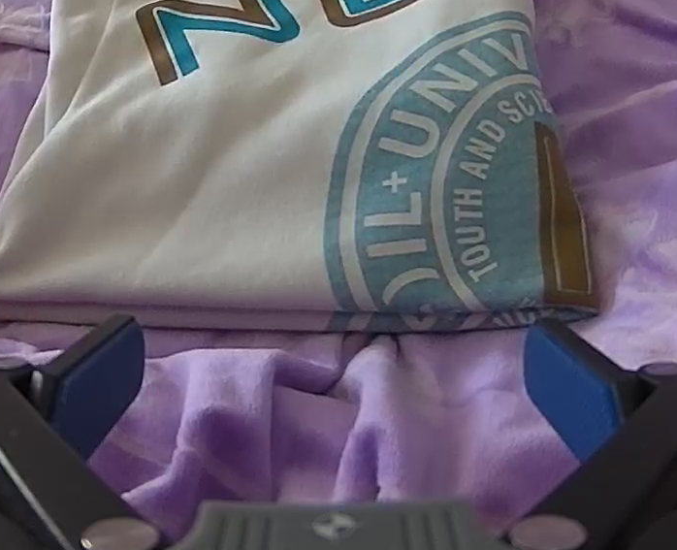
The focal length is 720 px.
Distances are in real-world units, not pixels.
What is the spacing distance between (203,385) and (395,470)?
0.199ft

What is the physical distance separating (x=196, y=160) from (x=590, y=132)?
0.156 m

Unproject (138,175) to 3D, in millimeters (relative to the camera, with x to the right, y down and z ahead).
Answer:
(-80, -39, 282)

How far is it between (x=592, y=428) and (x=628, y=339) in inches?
4.56

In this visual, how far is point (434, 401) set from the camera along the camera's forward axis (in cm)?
23.1

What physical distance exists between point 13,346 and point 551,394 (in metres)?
0.209

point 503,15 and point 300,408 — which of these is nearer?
point 300,408

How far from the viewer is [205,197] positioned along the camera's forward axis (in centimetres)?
27.4

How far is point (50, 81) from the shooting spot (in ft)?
1.048

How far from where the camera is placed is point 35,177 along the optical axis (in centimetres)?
28.4

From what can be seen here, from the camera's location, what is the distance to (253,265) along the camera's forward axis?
0.256 m

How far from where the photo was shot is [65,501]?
64 millimetres

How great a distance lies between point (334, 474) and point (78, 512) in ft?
0.533

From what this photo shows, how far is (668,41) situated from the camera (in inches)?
11.80

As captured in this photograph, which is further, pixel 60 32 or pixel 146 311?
pixel 60 32

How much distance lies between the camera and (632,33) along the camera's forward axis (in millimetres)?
308

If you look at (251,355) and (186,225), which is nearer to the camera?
(251,355)

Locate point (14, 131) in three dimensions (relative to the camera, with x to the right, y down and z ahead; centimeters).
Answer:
(-16.4, -6.8, 33.6)

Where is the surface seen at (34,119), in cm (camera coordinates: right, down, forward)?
(-14.6, -7.1, 32.3)

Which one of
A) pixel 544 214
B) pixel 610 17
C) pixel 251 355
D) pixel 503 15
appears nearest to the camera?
pixel 251 355

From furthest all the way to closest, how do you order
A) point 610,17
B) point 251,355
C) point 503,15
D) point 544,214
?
point 610,17
point 503,15
point 544,214
point 251,355

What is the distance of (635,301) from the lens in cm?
22.5

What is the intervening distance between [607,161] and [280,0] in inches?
6.79
